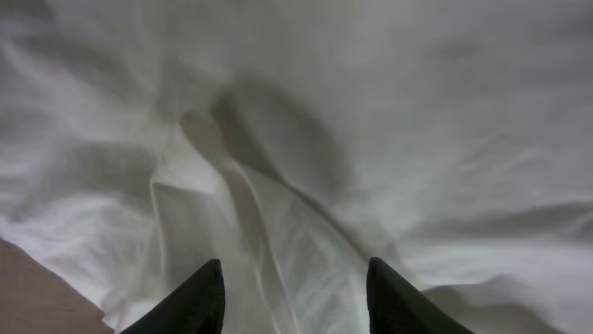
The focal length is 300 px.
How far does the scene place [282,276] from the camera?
11.7 cm

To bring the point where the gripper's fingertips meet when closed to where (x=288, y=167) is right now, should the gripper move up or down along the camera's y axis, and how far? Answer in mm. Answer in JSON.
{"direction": "up", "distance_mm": 34}

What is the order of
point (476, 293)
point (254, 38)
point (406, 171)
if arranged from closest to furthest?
point (254, 38) < point (406, 171) < point (476, 293)

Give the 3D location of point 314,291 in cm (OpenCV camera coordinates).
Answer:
(0.7, 5.1, 12.3)

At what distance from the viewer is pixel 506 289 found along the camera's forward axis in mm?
133

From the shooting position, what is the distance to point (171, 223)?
0.364 ft

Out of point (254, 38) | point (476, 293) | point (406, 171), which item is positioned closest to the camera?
point (254, 38)

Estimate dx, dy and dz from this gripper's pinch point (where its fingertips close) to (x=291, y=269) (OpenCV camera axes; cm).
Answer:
(-0.1, 0.6, 2.1)

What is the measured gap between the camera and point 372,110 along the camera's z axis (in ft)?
0.298

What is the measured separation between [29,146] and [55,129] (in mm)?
13

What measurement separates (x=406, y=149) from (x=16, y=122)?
12.7 cm

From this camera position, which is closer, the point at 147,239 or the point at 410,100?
the point at 410,100

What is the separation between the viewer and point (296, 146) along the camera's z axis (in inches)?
3.82

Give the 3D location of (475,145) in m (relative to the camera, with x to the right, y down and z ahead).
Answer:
(0.057, -0.007, 0.096)

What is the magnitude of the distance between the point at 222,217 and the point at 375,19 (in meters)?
0.079

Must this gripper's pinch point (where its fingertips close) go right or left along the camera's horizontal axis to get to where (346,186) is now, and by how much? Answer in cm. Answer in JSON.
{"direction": "right", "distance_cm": 1.8}

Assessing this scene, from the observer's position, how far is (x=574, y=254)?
11.9 centimetres

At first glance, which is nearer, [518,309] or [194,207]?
[194,207]

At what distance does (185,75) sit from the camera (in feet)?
0.283

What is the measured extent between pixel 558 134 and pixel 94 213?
0.163m

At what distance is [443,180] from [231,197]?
2.87 inches

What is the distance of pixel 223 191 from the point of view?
0.102 m

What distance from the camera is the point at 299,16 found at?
0.078 metres

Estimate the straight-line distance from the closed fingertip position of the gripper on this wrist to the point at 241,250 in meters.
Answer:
0.027

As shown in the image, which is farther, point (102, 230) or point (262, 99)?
point (102, 230)

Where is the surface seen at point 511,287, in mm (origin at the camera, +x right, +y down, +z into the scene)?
(95, 53, 132)

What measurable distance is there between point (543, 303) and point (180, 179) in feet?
0.549
